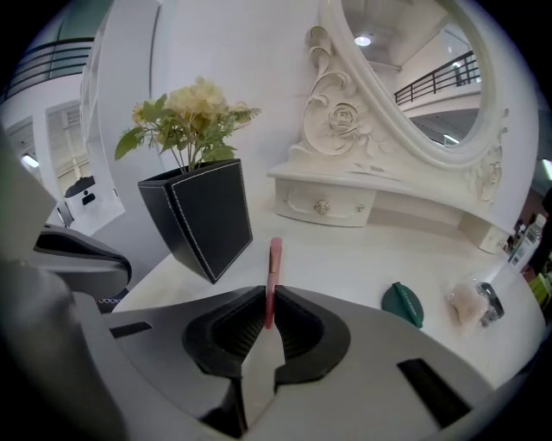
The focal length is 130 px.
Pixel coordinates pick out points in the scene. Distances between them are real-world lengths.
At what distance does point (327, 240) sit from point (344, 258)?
40 mm

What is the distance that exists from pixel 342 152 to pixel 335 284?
0.260 metres

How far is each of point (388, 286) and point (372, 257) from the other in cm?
4.8

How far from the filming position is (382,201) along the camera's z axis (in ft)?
0.853

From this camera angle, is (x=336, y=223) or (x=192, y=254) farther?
(x=336, y=223)

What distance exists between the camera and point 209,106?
0.135 meters

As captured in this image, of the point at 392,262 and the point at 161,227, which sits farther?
the point at 392,262

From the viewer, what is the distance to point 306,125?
23.9 centimetres

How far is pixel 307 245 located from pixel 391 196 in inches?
10.07

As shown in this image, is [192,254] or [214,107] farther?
[214,107]

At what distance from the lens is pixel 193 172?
0.293 feet

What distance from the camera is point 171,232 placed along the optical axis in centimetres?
10.7

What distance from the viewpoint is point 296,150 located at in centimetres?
27.6

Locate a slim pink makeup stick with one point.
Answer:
(274, 268)

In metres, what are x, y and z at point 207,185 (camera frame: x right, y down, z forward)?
(-0.058, -0.031, 0.103)

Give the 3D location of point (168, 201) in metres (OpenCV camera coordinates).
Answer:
(-0.076, -0.014, 0.078)

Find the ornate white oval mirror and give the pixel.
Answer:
(405, 78)

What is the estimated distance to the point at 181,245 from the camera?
4.41 inches

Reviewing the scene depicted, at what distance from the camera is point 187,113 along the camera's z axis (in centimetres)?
12.9
